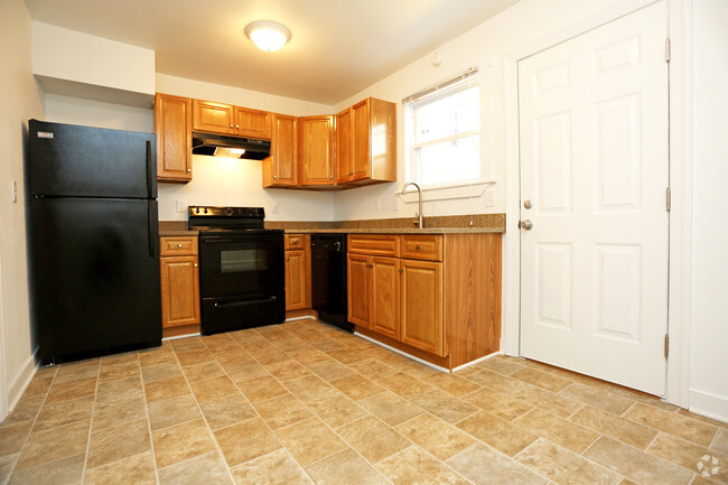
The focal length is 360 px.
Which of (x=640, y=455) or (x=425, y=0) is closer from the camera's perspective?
(x=640, y=455)

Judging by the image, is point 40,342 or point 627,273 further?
point 40,342

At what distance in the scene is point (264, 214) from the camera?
4.36m

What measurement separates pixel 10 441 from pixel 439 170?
127 inches

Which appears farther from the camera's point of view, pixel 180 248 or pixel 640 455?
pixel 180 248

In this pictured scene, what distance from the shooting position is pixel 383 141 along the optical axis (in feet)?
12.1

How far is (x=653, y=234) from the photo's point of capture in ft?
6.36

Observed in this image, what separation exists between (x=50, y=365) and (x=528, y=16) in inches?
164

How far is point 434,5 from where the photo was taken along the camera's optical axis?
2.57 m

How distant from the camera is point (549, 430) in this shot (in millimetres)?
1659

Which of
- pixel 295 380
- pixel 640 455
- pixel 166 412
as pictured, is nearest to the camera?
pixel 640 455

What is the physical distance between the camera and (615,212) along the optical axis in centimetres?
210

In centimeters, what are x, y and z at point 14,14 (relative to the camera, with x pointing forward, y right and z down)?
(230, -222, -145)

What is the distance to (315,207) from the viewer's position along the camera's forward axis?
4.75m

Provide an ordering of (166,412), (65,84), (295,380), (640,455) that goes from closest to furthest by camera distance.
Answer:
(640,455), (166,412), (295,380), (65,84)

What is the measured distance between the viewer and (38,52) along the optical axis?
110 inches

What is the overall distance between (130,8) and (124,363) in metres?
2.55

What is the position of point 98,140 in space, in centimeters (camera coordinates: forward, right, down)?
(268, -197, -75)

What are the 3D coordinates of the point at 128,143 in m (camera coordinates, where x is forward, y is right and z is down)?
(2.79, -1.81, -0.76)

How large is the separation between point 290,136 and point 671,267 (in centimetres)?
360

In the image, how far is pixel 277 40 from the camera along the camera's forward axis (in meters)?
2.90

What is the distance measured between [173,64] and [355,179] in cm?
207

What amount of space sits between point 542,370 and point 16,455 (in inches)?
109
